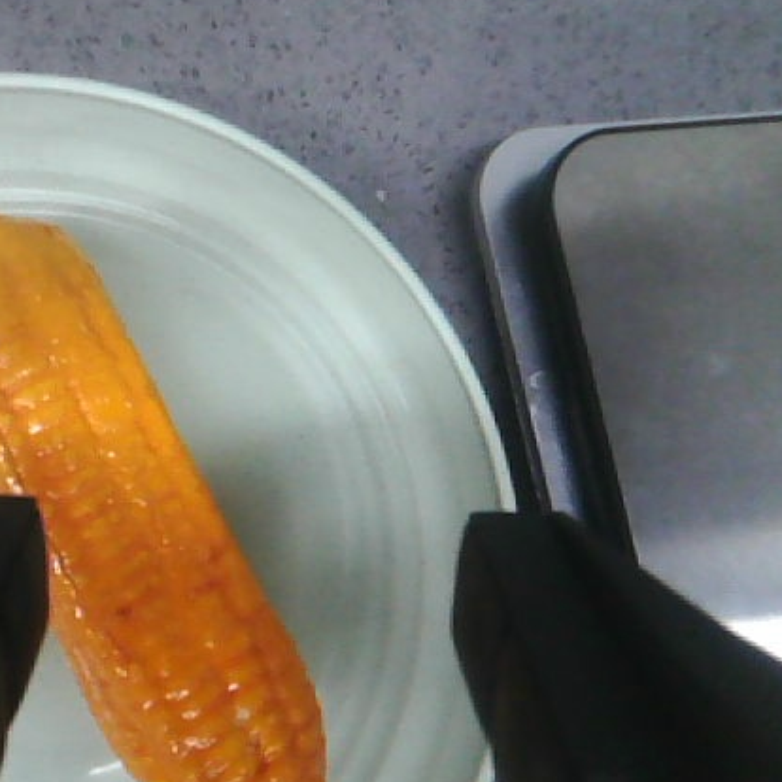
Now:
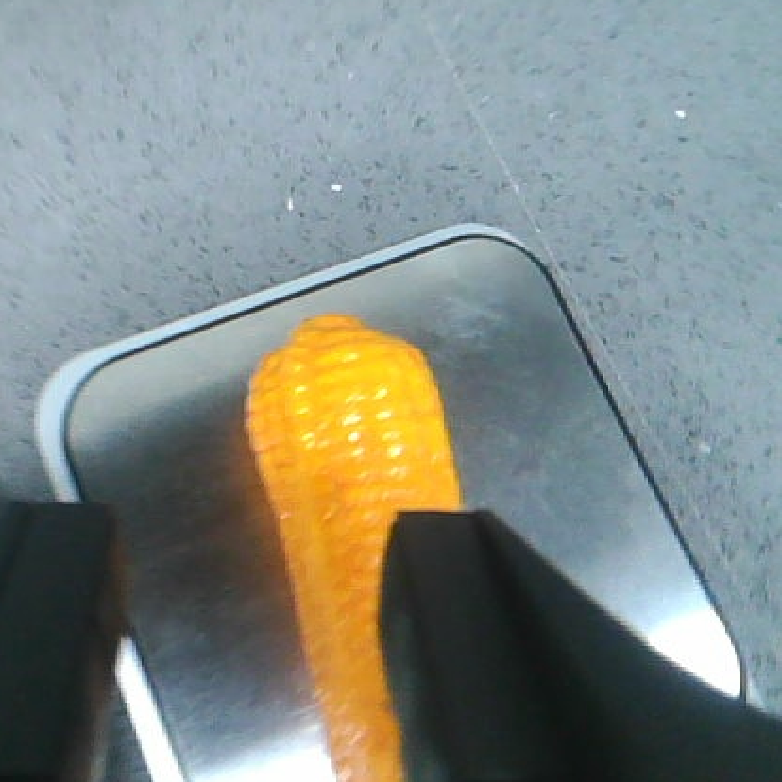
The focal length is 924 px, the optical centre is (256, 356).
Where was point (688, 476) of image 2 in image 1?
out of view
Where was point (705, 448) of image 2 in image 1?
out of view
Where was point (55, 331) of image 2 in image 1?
[461, 111]
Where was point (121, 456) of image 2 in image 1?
[584, 238]
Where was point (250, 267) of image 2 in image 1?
[659, 100]
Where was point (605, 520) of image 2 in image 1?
out of view
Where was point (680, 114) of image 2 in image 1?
out of view
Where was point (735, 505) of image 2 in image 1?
out of view
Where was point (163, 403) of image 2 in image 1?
[628, 196]
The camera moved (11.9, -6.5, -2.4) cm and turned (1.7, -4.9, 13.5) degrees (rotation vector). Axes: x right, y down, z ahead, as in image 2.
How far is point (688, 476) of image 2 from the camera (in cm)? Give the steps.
Same point in image 1: out of view, so can't triangulate
Depth: about 26.7 cm
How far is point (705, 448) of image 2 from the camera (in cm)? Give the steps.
Same point in image 1: out of view, so can't triangulate
Depth: about 27.0 cm
